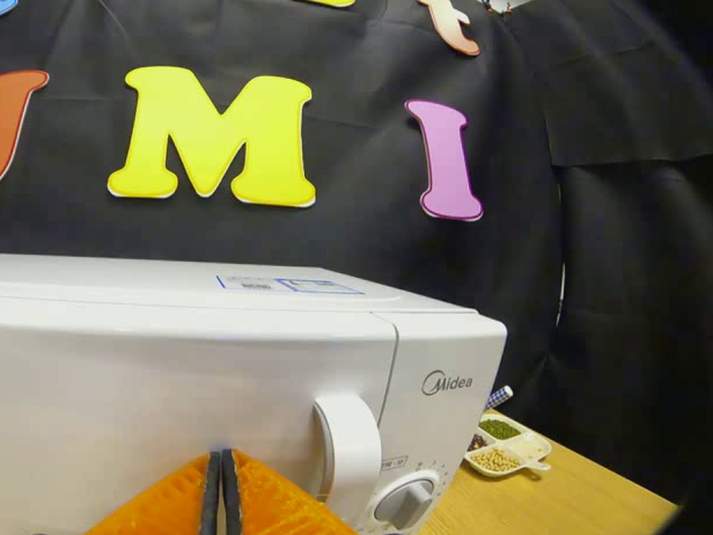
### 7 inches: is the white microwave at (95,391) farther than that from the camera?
No

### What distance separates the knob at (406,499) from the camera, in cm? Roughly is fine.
The camera is 15 centimeters from the knob at (406,499).

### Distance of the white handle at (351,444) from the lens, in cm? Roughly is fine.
12 centimeters from the camera.

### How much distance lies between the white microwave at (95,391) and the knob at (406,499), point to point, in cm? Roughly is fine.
Looks like 15 centimeters.

